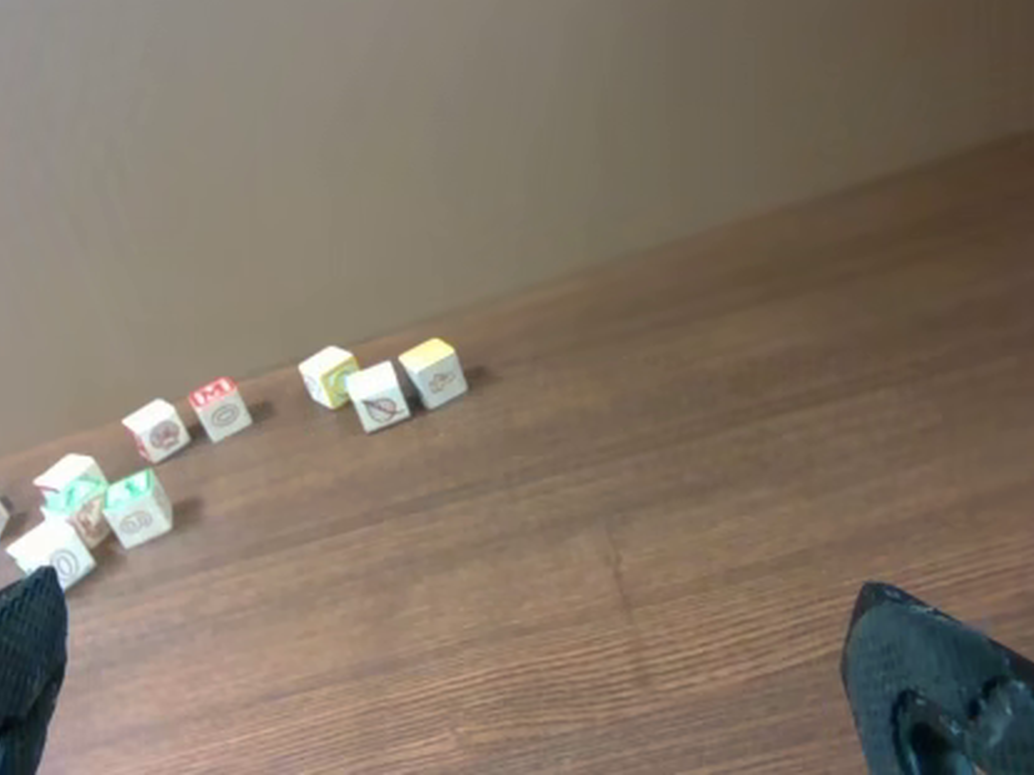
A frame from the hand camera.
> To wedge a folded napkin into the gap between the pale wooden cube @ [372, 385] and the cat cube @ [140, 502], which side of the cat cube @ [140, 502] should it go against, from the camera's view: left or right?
right
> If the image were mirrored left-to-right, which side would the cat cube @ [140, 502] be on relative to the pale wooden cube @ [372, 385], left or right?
right
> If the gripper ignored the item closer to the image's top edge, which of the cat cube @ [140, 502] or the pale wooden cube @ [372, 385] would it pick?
the cat cube
